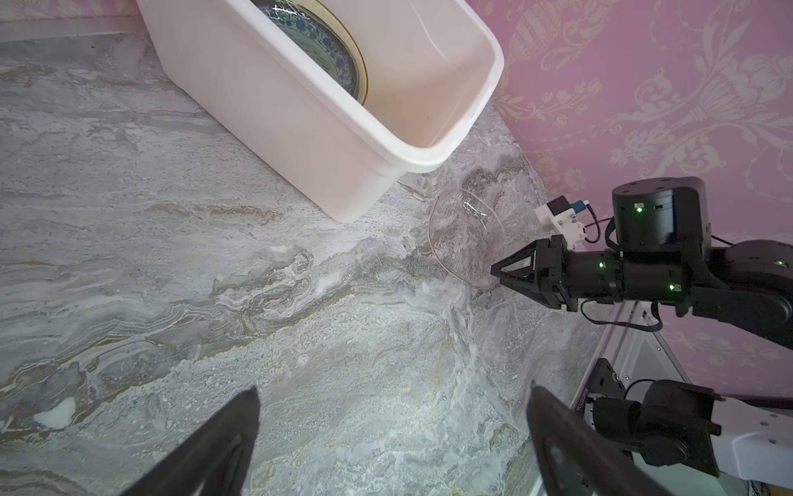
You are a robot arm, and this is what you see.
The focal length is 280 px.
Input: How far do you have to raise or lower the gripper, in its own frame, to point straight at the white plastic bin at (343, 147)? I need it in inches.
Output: You'd move 2.0 inches up.
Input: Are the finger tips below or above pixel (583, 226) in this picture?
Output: In the picture, the finger tips are below pixel (583, 226).
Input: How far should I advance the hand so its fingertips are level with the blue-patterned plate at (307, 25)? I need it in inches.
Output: Around 14.4 inches to go.
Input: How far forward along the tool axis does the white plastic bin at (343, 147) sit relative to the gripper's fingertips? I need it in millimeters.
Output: Estimated 182 millimeters.
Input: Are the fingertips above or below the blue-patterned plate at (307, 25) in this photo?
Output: The fingertips appear below the blue-patterned plate at (307, 25) in the photo.
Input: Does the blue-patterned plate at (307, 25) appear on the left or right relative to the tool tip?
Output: My answer: left.
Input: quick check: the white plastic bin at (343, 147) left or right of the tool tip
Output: left
